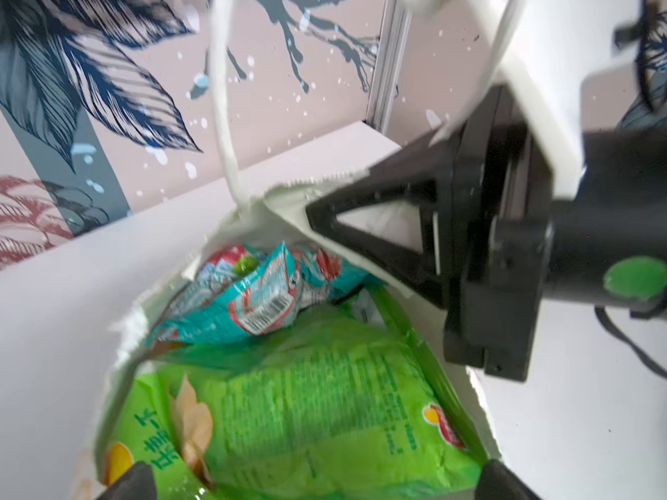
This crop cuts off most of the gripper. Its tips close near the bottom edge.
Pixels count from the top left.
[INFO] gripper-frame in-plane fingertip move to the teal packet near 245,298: left 43 mm, down 22 mm
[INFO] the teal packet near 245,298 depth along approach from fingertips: 128 mm
